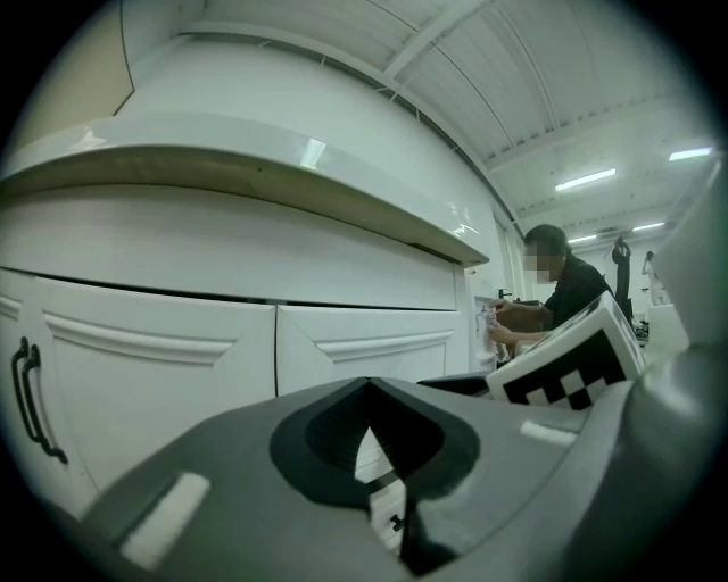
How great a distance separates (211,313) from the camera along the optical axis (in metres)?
0.109

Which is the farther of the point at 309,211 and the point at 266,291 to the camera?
the point at 309,211

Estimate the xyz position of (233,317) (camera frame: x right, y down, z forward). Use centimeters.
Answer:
(-10.8, 2.1, 11.9)

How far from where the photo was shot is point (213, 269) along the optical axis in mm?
114

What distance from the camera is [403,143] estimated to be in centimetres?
111.1

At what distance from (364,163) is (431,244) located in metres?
0.154

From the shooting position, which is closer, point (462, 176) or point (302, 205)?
point (302, 205)

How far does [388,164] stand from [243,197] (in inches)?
45.44

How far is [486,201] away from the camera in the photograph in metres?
2.098

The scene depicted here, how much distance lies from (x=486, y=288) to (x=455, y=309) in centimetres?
71.7

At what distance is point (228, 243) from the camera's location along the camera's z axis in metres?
0.121

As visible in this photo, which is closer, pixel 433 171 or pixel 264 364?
pixel 264 364

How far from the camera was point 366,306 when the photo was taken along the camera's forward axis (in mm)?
199

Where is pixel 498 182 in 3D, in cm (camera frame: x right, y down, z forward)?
(231.4, -192.6, 225.0)

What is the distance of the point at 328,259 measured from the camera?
6.85 inches

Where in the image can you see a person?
(562, 296)

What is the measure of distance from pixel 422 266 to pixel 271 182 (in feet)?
0.741

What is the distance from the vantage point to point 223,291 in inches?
4.64
